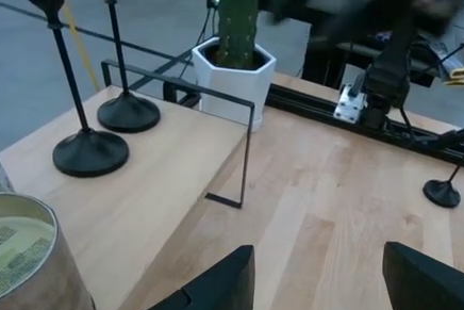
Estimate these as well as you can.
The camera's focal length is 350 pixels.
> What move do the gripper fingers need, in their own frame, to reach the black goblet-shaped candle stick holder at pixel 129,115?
left by 0.187 m / up by 0.008 m / forward by 0.297 m
